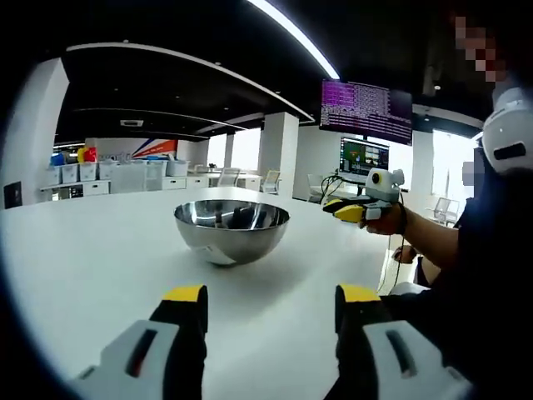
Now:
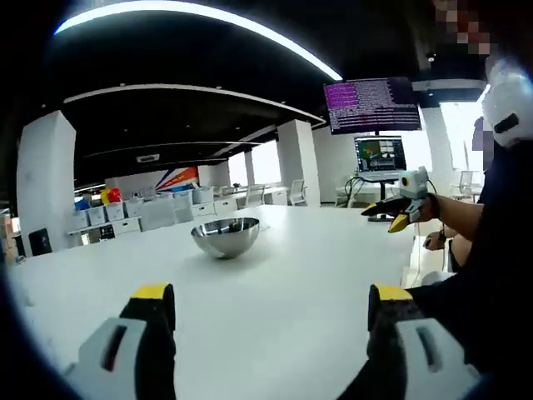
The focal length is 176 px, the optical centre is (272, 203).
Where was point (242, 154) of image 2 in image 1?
[224, 136]
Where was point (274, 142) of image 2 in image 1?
[259, 130]
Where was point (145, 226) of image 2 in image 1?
[113, 190]
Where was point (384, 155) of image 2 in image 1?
[367, 161]
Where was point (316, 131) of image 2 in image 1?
[302, 127]
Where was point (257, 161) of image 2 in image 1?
[238, 146]
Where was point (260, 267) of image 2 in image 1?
hidden
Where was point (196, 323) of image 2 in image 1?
[137, 299]
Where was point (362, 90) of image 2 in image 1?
[361, 94]
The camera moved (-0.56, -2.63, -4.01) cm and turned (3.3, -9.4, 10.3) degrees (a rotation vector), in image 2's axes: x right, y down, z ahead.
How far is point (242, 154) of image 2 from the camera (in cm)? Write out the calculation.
In image 1: (224, 136)
Lens distortion: too large to triangulate
Depth by eye ≈ 595.3 cm
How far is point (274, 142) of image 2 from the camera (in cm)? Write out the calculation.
In image 1: (259, 130)
Lens distortion: small
Corrected for the turn = (259, 130) rotated by (-3.3, 9.4, -10.3) degrees = (276, 143)
Disparity in x = 276 - 274 = 2 px, too small to triangulate
Depth by eye ≈ 548.5 cm
